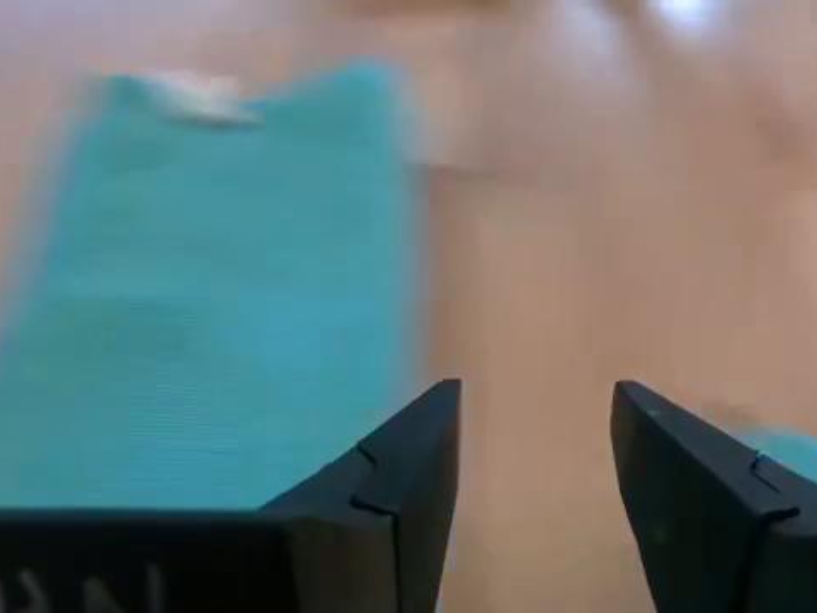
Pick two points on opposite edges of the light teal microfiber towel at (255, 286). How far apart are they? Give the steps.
Real size ~ 14.9 cm
Endpoints: (17, 286), (419, 286)
Apparent size = 419 - 17 = 402 px
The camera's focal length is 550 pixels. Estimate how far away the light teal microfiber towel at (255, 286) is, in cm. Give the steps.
Depth = focal length * real size / apparent size = 550 * 14.9 / 402 = 20.4 cm
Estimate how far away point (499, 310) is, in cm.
20.5
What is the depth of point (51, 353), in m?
0.189
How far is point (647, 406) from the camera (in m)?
0.090
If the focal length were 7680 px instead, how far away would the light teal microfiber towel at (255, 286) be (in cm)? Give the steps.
Depth = focal length * real size / apparent size = 7680 * 14.9 / 402 = 284.7 cm
